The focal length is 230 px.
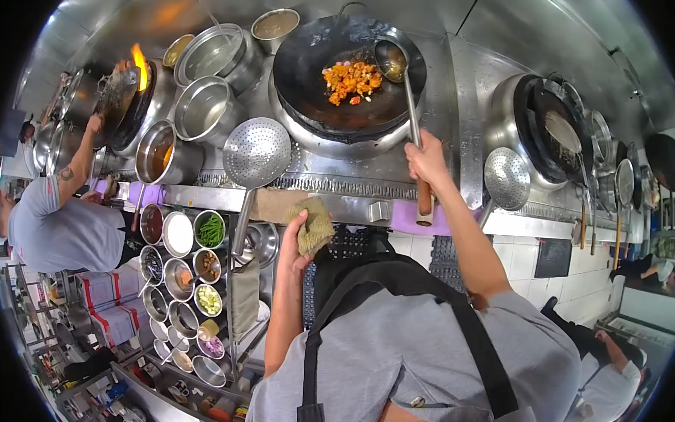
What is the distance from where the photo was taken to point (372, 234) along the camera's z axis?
1392 mm

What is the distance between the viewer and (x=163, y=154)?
2.226 feet

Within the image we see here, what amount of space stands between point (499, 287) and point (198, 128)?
3.275 ft

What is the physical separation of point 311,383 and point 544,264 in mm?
1915

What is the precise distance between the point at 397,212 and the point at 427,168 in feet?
0.870

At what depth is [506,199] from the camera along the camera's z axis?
0.684 metres

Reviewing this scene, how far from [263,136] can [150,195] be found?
1.672 ft

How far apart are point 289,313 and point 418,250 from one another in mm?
1085

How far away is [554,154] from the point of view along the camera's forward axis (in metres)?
0.548

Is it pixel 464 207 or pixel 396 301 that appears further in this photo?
pixel 464 207

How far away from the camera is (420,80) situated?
0.563 m

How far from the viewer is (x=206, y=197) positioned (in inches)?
27.86

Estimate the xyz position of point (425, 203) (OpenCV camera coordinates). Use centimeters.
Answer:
(16.6, -1.4, 41.6)

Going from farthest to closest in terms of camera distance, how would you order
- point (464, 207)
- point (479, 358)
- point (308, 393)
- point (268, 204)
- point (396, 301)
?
point (268, 204), point (464, 207), point (396, 301), point (308, 393), point (479, 358)

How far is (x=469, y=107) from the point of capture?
662 mm

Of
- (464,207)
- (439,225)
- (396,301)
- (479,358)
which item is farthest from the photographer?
(439,225)

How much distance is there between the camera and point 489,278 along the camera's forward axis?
1.146 feet

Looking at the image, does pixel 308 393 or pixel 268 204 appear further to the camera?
pixel 268 204

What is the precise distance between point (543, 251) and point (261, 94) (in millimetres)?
2031

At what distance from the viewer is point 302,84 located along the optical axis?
1.890 ft

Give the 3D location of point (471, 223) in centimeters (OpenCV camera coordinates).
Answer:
(24.7, 2.3, 37.3)

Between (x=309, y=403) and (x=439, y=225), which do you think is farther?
(x=439, y=225)

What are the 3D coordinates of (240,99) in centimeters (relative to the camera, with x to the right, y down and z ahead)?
(-38.6, -43.6, 77.2)
